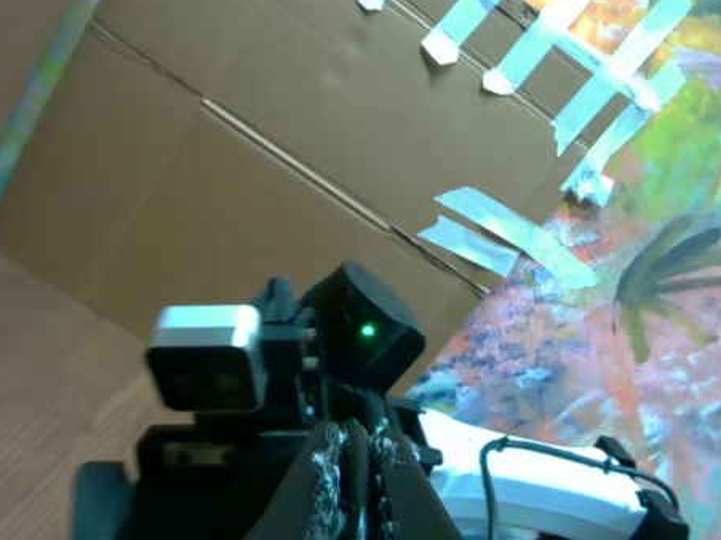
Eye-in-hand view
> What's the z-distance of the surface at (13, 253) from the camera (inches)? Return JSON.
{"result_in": 37.2}
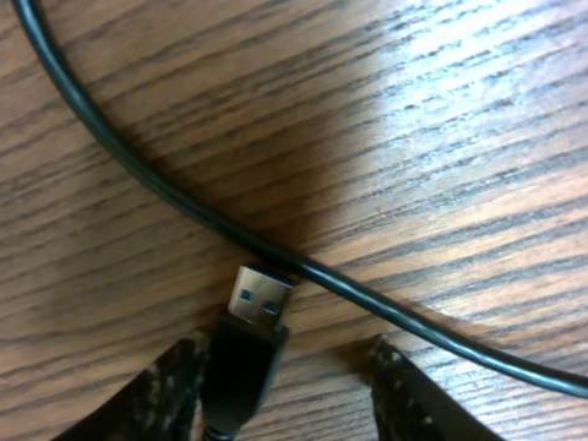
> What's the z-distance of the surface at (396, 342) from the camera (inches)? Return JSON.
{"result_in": 3.8}
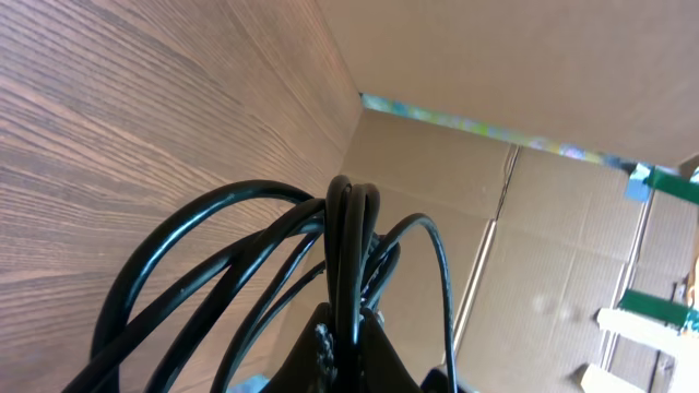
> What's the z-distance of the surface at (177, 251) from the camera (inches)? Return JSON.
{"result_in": 20.7}
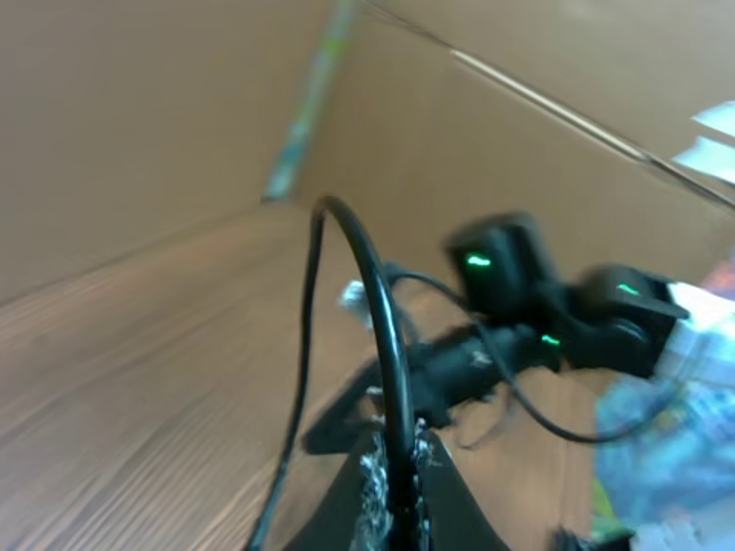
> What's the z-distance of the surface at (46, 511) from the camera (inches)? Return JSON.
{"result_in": 18.7}
